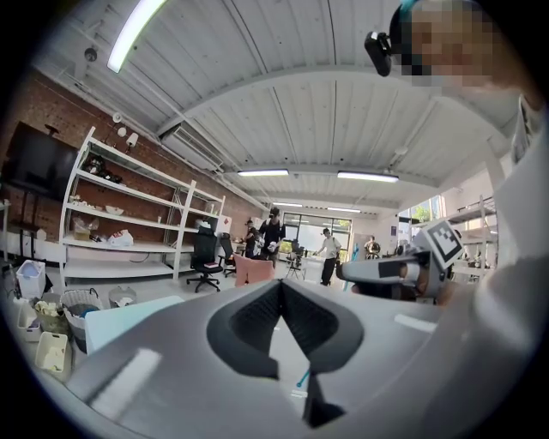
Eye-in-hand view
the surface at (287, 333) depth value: 5 feet
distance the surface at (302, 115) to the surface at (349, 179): 7 feet
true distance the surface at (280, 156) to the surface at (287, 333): 10 feet
